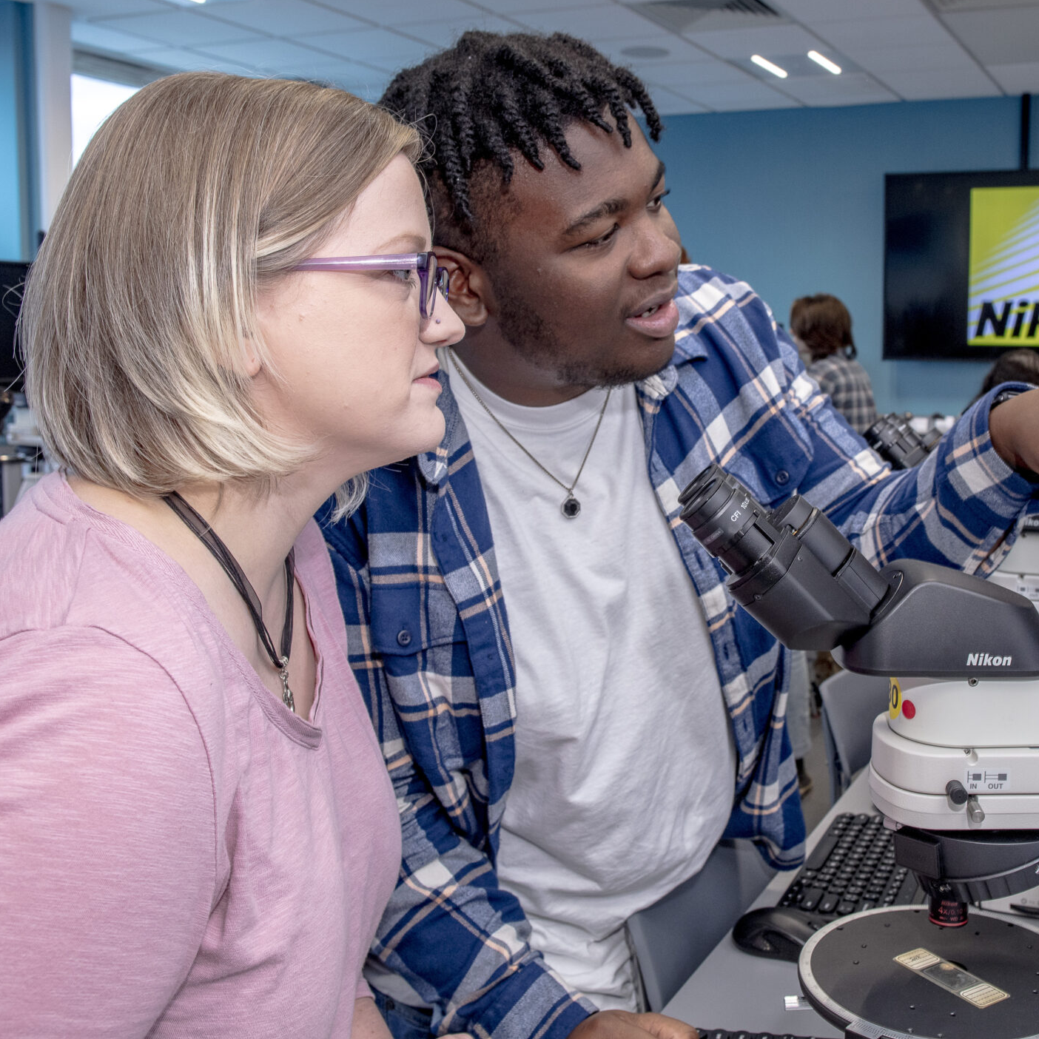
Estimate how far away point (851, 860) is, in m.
1.278
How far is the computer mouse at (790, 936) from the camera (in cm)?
115.5
